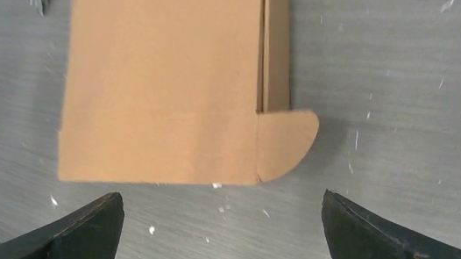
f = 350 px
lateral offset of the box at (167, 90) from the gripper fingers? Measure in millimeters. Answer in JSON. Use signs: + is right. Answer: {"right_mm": -52}
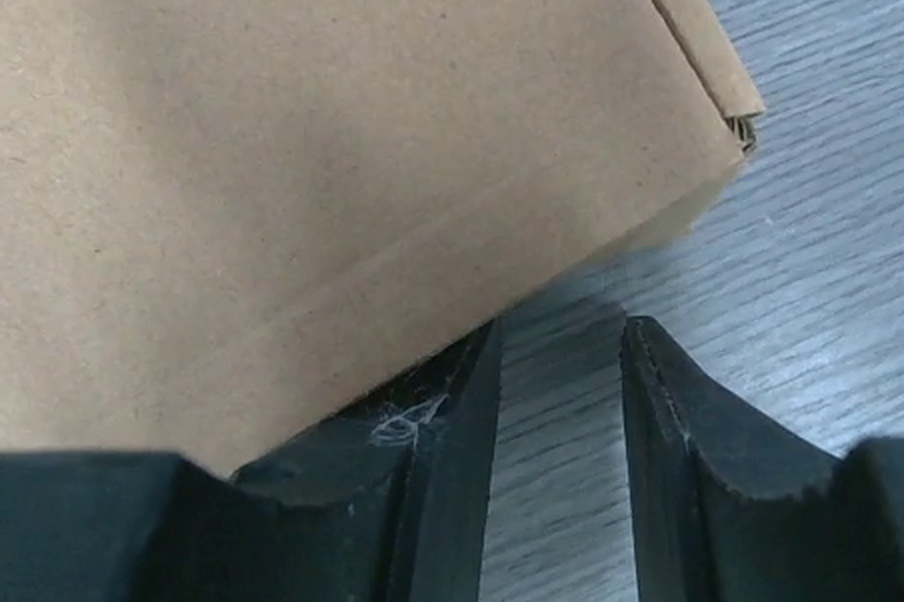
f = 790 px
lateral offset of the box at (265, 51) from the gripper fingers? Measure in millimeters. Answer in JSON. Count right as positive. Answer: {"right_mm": -36}
